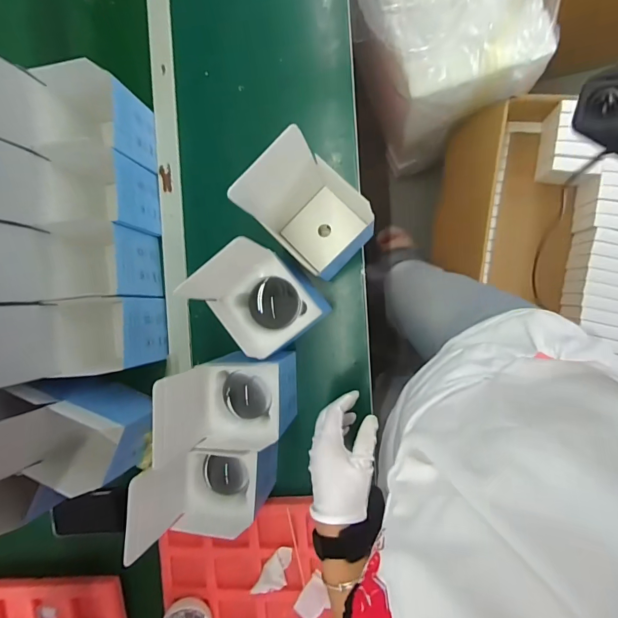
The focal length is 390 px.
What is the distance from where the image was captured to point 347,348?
0.623m

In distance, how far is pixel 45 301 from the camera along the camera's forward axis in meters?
0.554

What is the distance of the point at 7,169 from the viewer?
508mm

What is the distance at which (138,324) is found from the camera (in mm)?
601

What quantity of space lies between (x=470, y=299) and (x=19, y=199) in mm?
713

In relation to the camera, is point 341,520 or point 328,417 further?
point 328,417

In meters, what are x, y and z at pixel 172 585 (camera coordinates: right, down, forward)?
(-0.228, 0.461, 0.651)

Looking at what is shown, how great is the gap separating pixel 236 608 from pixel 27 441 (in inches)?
16.73

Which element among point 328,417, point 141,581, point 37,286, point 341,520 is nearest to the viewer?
point 341,520

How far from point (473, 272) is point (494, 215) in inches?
6.71

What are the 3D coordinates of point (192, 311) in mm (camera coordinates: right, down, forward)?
(-196, 5, 655)

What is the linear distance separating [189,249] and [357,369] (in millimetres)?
351

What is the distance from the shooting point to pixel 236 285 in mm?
534

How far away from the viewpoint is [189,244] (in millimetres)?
676

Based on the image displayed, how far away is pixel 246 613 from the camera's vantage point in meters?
0.640

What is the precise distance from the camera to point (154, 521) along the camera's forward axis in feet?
1.527

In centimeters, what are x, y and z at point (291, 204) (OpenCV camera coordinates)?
(-2.5, -15.2, 56.5)

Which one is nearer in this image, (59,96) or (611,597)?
(611,597)

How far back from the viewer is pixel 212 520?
0.548 meters

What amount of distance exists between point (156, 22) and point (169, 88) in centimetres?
11.9

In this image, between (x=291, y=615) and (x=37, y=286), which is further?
(x=291, y=615)

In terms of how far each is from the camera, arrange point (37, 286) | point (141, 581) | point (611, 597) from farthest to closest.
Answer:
point (141, 581), point (37, 286), point (611, 597)

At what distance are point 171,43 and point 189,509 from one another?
2.455ft
